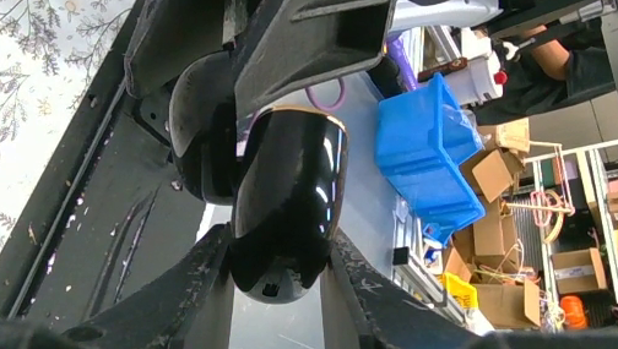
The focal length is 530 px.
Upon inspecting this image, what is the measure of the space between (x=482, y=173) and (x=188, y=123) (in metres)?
3.139

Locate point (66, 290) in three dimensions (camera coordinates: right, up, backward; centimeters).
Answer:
(-17.1, -8.2, -36.3)

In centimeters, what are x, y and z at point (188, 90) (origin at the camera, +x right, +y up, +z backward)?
(-3.3, 2.3, -14.4)

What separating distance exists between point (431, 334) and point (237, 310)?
45.1 cm

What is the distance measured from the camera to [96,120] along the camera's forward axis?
42.1cm

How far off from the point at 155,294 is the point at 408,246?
77.1 centimetres

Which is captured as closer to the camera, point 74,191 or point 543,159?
point 74,191

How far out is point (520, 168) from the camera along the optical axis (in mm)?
3275

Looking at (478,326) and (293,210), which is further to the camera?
(478,326)

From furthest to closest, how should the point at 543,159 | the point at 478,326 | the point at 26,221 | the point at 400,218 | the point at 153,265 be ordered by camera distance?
the point at 543,159 > the point at 478,326 > the point at 400,218 > the point at 153,265 > the point at 26,221

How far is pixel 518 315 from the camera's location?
3.046 m

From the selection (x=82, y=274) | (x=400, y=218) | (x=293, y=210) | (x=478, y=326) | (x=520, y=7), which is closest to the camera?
(x=293, y=210)

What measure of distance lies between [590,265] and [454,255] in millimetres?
962

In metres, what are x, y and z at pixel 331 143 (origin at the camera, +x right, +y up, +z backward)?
(0.004, 0.006, -0.108)

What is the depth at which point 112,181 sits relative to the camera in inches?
16.35

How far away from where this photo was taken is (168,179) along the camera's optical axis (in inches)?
18.24

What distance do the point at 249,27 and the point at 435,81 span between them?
73.6 cm

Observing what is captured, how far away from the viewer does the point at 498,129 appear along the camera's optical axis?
2959 millimetres

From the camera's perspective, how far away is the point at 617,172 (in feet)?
12.825

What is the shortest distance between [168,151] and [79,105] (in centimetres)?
9.0

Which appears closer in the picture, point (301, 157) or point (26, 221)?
point (301, 157)

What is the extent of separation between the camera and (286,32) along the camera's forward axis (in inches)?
6.11

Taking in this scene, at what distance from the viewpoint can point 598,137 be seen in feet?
12.924
